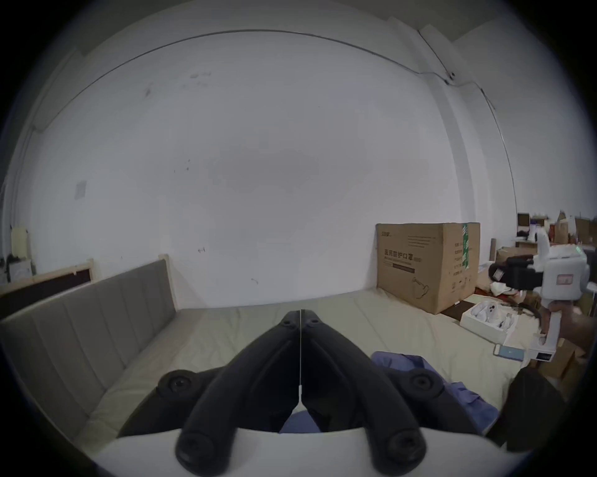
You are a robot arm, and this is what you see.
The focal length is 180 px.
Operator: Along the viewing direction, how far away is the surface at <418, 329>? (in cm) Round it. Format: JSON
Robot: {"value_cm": 63}
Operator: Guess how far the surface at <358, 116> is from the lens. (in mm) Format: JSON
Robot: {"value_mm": 1198}
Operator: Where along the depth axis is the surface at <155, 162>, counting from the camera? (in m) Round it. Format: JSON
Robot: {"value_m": 0.90}
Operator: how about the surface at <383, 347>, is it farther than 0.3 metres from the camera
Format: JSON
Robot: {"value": true}
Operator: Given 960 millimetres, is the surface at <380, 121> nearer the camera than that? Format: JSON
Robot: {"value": false}
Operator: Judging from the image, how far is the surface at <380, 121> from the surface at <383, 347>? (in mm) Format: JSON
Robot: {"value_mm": 1673}
